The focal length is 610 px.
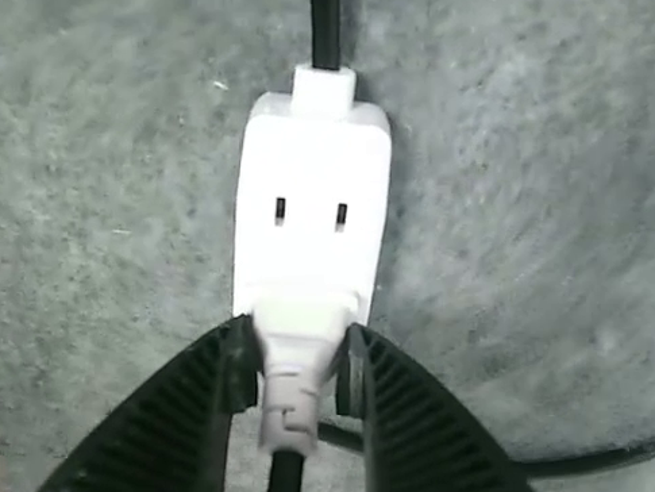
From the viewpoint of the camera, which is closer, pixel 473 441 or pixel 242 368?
pixel 473 441

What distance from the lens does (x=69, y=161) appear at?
0.139 m

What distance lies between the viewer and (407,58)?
122 millimetres

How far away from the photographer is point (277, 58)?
12.4 cm

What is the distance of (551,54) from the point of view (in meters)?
0.119

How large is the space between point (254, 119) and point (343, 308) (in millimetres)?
43

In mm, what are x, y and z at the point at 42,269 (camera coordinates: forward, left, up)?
(153, 71, -6)

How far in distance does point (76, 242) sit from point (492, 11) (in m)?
0.107

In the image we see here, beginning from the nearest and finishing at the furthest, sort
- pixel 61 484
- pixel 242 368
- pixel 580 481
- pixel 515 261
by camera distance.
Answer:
pixel 61 484, pixel 242 368, pixel 515 261, pixel 580 481

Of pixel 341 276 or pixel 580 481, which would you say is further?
pixel 580 481

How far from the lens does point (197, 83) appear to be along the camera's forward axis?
128 millimetres

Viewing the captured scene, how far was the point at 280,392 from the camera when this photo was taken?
0.119 m

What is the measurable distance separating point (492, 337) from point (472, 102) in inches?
2.37

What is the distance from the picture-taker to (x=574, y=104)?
0.123 meters

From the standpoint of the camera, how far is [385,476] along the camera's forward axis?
89 millimetres

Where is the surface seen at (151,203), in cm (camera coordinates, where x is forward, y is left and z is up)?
(14.2, 4.1, 1.0)

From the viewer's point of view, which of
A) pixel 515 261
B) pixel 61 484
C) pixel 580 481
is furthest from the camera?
pixel 580 481

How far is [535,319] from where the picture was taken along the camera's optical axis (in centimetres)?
14.8

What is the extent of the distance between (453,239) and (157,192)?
0.226 ft

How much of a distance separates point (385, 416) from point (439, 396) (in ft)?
0.034

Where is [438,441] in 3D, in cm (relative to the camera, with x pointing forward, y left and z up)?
(9.4, -1.7, -3.0)

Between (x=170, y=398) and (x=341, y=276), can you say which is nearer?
(x=170, y=398)

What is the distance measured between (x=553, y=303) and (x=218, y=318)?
83mm
